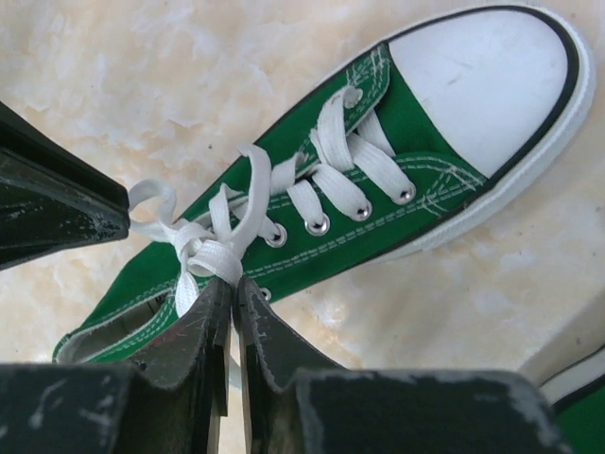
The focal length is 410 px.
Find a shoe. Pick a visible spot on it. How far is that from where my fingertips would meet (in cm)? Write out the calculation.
Where the fingertips would meet: at (232, 286), depth ≈ 14.9 cm
Shoe: at (427, 131), depth ≈ 15.3 cm
Forward = object depth - fingertip depth = 15.3 - 14.9 = 0.4 cm
Right of the fingertips ≈ 7.4 cm
Down from the fingertips ≈ -5.7 cm
Total distance = sqrt(forward^2 + right^2 + down^2) = sqrt(0.4^2 + 7.4^2 + (-5.7)^2) = 9.3 cm
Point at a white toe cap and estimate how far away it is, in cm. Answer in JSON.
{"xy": [480, 61], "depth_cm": 14.8}
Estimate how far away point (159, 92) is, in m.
0.271
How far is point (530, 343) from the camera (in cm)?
17.3
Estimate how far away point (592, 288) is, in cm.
16.4
